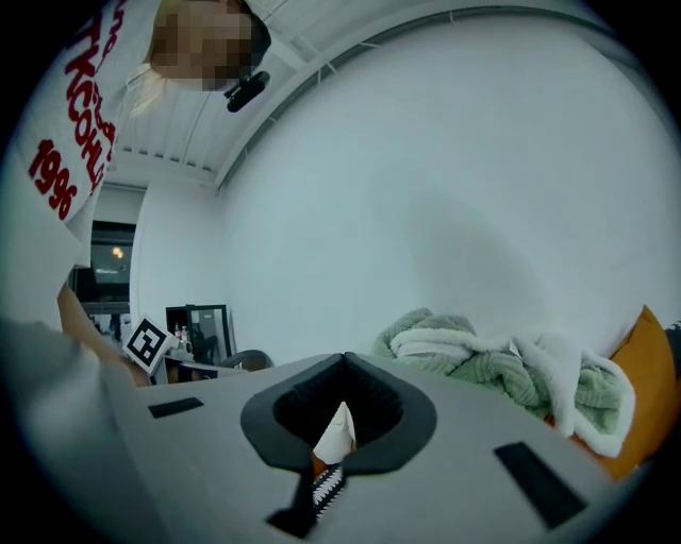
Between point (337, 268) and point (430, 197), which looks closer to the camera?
point (430, 197)

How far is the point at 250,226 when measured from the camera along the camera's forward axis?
130.6cm

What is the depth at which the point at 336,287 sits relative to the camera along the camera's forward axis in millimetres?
713

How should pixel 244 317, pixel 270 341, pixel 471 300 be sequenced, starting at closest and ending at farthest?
1. pixel 471 300
2. pixel 270 341
3. pixel 244 317

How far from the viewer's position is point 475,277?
39.5cm

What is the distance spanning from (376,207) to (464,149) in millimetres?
401

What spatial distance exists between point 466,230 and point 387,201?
0.987 feet

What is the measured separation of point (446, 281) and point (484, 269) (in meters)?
0.121

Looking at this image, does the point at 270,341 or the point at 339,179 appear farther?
the point at 270,341

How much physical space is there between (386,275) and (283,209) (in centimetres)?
81.8

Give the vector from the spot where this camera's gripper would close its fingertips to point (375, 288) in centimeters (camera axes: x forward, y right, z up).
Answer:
(49.1, 13.8, -1.7)

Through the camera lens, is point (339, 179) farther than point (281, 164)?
No

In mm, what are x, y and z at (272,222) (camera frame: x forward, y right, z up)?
(1076, -481, 338)

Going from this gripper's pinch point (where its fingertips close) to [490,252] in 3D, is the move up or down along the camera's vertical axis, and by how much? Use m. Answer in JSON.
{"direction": "up", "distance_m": 0.105}

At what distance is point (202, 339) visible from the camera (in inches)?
48.96

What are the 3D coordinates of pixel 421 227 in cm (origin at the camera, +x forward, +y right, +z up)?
(50.2, 27.5, 14.2)

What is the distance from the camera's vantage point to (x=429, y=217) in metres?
0.487

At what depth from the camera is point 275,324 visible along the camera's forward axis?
1.021m

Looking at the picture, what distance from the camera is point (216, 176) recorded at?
6.487 ft

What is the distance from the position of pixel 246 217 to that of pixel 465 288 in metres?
1.693

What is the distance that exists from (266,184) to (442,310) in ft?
4.800

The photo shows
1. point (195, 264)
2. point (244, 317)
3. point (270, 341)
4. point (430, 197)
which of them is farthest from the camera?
point (195, 264)

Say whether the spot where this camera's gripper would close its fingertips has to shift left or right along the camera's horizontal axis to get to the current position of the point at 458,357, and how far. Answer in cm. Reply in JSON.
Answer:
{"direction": "right", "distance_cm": 25.7}

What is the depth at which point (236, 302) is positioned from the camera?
1435 millimetres

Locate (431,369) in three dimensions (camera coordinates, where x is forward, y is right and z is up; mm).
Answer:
(282, 192, -210)

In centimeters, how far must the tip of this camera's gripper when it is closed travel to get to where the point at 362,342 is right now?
56.8

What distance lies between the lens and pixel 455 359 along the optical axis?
0.272m
